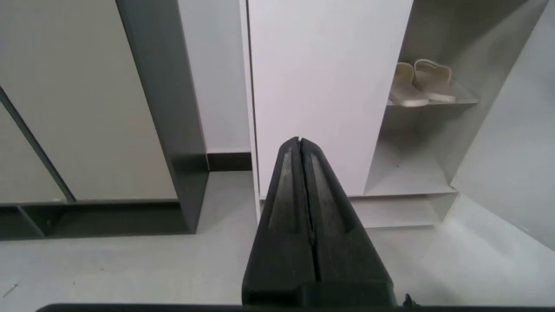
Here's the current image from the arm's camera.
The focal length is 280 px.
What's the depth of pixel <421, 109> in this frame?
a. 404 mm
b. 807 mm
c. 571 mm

b

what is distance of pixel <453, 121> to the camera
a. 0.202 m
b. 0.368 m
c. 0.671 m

c

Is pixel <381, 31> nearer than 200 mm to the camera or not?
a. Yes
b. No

b

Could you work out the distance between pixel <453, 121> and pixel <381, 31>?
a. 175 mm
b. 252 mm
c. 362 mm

c

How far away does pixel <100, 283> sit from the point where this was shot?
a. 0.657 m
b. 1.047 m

a

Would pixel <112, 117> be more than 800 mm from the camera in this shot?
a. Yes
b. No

b

